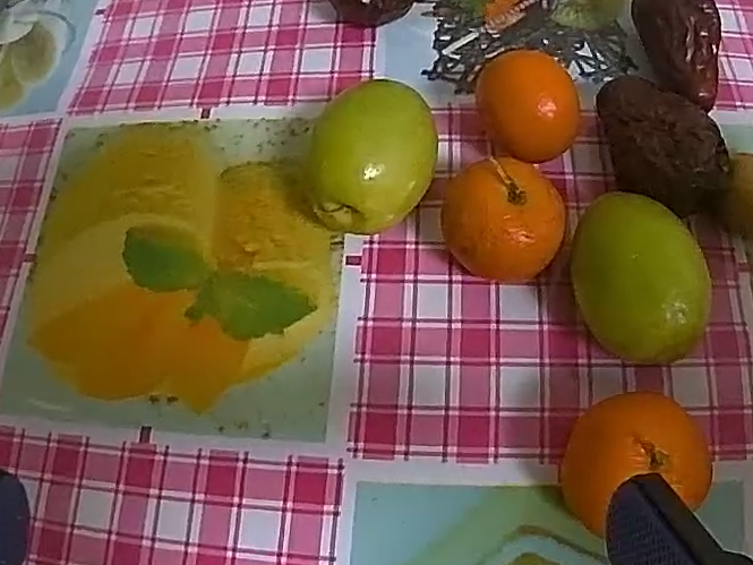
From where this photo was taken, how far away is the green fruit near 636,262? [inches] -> 6.4 inches
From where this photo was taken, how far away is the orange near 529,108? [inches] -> 7.6 inches
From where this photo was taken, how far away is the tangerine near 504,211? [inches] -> 7.1 inches
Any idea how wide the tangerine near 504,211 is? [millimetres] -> 34 millimetres
